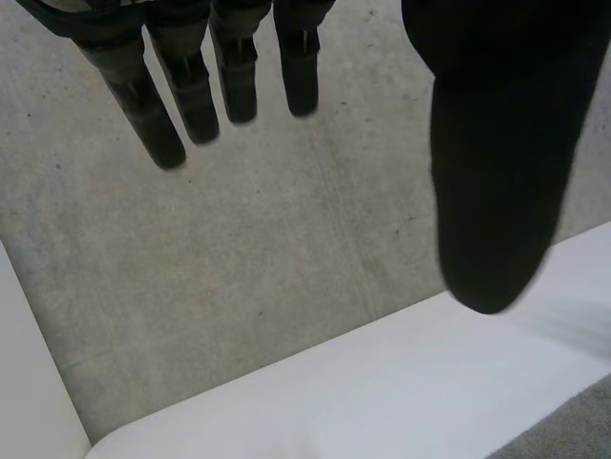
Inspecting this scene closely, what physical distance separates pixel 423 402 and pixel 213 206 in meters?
0.466

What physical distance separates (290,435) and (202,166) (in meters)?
0.462

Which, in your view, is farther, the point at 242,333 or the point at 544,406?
the point at 242,333

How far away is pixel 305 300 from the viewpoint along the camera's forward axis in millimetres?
729

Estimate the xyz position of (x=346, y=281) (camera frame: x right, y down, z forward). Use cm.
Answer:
(7.8, 9.7, 74.2)

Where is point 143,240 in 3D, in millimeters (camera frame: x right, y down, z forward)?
(-291, 14, 668)

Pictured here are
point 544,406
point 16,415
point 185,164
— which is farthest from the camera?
point 185,164

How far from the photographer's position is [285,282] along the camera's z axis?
28.34 inches

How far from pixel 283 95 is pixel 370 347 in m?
0.485

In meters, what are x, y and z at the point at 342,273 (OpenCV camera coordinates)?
(0.071, 0.081, 0.740)

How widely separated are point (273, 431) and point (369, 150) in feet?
1.698

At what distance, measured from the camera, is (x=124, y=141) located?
25.72 inches

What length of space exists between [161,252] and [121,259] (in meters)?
0.069

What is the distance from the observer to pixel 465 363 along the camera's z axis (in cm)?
51.6

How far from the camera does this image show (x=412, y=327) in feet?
2.197

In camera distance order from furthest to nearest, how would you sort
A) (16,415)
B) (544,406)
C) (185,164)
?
1. (185,164)
2. (16,415)
3. (544,406)

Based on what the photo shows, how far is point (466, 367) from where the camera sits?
0.507 metres

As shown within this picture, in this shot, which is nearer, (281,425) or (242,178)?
(281,425)

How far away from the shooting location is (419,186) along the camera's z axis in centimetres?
76.0

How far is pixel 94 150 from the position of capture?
2.116 ft

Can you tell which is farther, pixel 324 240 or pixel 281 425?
pixel 324 240

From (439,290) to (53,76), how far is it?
0.816 meters

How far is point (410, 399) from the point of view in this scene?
1.585 feet
